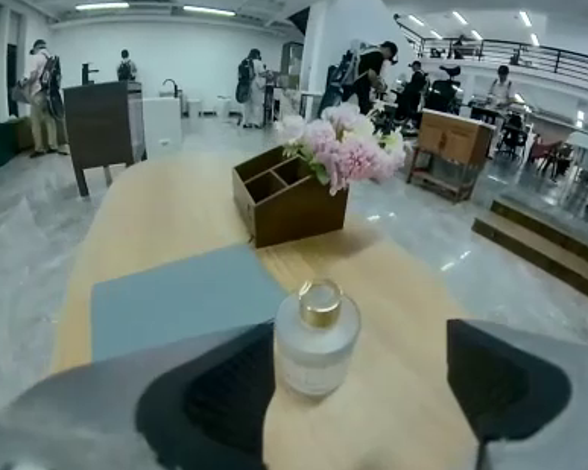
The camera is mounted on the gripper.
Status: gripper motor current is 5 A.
How far back from the lens is the grey mat located at (183, 297)? Report lengths in inches.

10.8

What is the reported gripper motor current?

The reported gripper motor current is 5 A.

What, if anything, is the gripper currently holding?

It does not appear to be holding anything.

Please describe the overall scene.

The view shows a light wooden table in a large, bright indoor space with a shiny grey floor. Several items rest on the table, including artificial-looking or fresh pink flowers by a dark compartmented box. Several people are standing or working at other stations in the background.

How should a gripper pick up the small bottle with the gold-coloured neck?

Gently, by the sides, keeping it upright.

